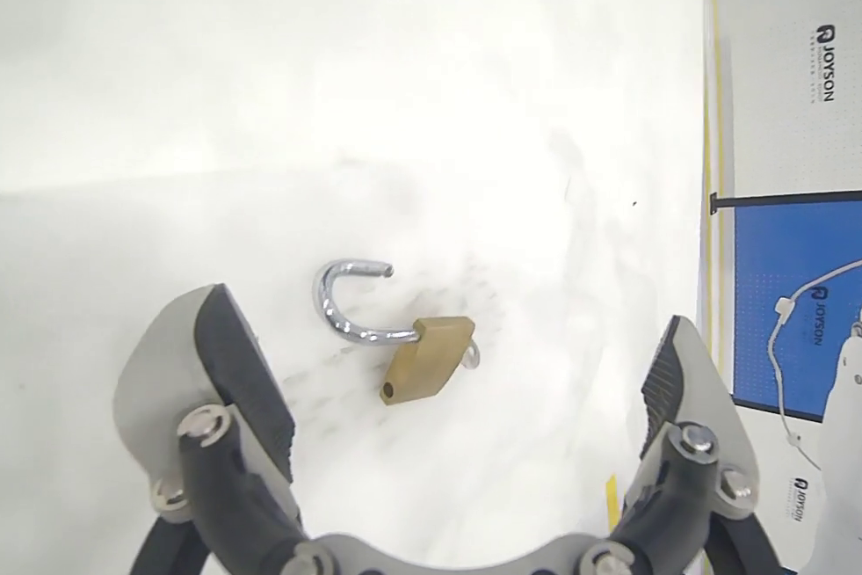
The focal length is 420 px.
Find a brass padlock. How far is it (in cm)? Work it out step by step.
Position in the image: (423, 366)
Endpoints: (398, 403), (456, 316)
Size in the image = sqrt((456 - 398)^2 + (403 - 316)^2) = 105 px
Actual size ≈ 4.8 cm
Distance = focal length * actual size / size in the image = 420 * 4.8 / 105 = 19.2 cm
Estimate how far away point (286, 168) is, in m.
0.154
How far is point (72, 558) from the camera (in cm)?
11.8
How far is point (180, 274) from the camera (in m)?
0.133
